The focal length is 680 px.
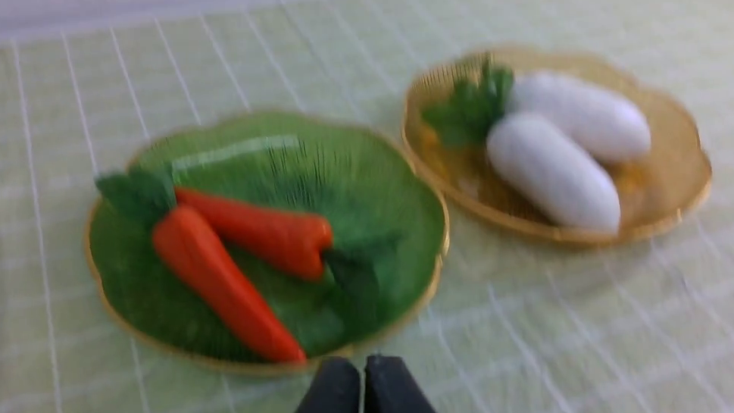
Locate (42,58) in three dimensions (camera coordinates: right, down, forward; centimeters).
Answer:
(-32.2, -14.7, 68.2)

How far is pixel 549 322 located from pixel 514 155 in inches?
5.52

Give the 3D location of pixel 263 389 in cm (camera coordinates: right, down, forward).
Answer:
(-6.4, 11.3, 41.8)

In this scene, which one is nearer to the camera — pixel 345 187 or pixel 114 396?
pixel 114 396

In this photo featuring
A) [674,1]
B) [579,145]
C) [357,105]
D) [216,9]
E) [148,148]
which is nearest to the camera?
[148,148]

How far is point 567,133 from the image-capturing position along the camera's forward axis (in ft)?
1.915

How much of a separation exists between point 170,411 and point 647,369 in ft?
1.001

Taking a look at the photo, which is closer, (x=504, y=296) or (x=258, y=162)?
(x=504, y=296)

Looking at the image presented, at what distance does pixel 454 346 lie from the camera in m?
0.452

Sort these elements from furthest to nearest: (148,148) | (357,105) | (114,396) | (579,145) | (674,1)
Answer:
(674,1)
(357,105)
(579,145)
(148,148)
(114,396)

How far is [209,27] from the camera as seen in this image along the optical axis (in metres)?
0.743

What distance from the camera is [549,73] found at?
65.8cm

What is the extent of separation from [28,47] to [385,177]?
41.2 centimetres

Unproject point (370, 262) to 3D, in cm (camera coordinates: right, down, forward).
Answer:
(0.3, 3.8, 45.7)

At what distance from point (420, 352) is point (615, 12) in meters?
0.551

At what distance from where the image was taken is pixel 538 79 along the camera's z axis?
0.602 m

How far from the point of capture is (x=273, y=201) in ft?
1.792

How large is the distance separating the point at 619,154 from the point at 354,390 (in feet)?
1.753

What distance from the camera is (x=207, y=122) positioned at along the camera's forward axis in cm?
62.2

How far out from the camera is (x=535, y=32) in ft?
2.542

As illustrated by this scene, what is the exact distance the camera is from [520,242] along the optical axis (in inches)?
20.79

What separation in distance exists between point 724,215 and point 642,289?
0.125 metres

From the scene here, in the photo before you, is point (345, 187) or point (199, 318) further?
point (345, 187)
